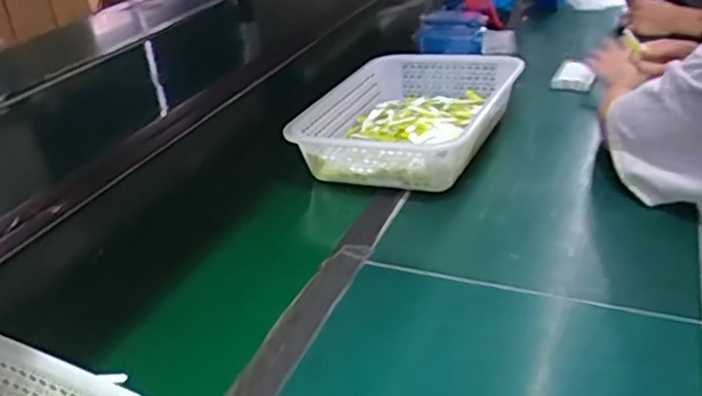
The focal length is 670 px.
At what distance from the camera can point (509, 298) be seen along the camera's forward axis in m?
0.685

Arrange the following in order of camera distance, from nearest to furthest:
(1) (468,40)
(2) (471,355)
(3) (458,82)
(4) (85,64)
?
(2) (471,355), (3) (458,82), (1) (468,40), (4) (85,64)

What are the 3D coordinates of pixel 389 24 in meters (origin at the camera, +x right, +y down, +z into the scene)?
(0.124, -0.563, 2.168)

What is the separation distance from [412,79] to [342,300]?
0.587m

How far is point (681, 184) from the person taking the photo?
31.14 inches

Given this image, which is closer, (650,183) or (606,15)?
(650,183)

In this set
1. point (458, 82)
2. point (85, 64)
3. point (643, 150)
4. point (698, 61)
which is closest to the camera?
point (698, 61)

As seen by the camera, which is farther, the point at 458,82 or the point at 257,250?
the point at 458,82

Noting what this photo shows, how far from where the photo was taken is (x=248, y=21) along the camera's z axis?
8.033ft

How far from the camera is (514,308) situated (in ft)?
2.194

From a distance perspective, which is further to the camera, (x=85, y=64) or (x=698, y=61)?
(x=85, y=64)

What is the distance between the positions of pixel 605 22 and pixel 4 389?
162.0 cm

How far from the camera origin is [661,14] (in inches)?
53.82

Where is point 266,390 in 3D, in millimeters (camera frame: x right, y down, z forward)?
(-75, 170, 592)

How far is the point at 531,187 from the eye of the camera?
91.6 centimetres

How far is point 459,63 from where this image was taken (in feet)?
3.737

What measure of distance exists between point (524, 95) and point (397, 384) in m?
0.778

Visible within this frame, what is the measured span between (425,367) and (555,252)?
239 mm

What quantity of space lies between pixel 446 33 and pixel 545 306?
0.898m

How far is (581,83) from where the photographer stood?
1.243 m

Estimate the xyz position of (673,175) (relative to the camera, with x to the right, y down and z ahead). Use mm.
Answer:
(382, -27, 792)

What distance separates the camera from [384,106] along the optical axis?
45.40 inches

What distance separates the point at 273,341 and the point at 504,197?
0.395 m
